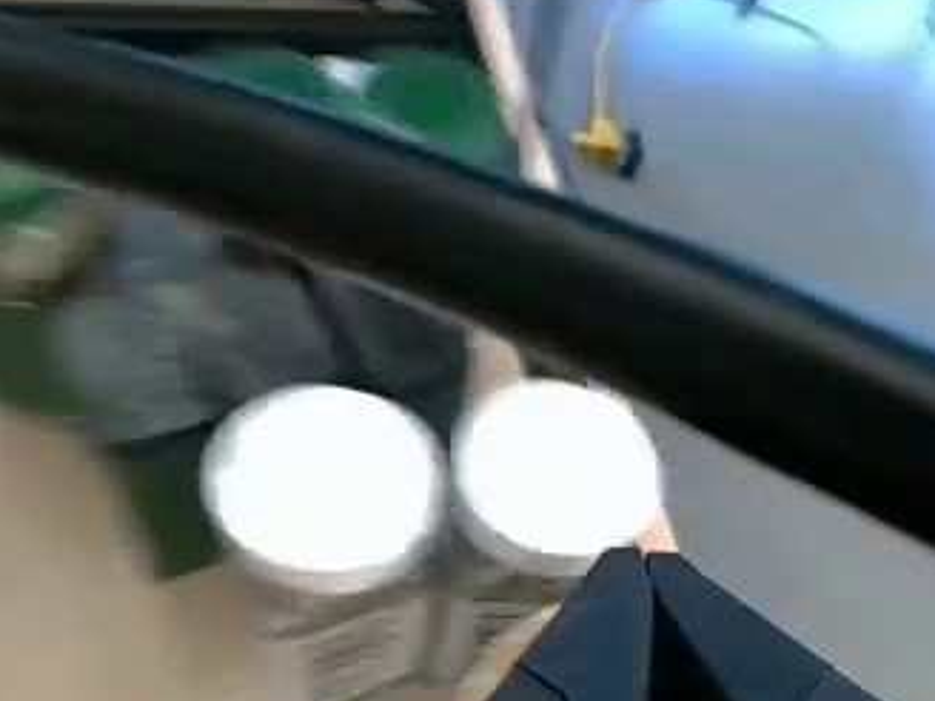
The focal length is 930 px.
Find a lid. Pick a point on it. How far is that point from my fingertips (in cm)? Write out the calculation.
Where the fingertips would meet: at (647, 590), depth ≈ 10.9 cm
Lid: at (323, 483), depth ≈ 19.0 cm
Forward = object depth - fingertip depth = 19.0 - 10.9 = 8.1 cm
Right of the fingertips ≈ -5.9 cm
Down from the fingertips ≈ -0.8 cm
Total distance = sqrt(forward^2 + right^2 + down^2) = sqrt(8.1^2 + (-5.9)^2 + (-0.8)^2) = 10.1 cm
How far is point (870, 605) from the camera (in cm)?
132.9
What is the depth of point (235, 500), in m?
0.185
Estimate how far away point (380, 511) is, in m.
0.189
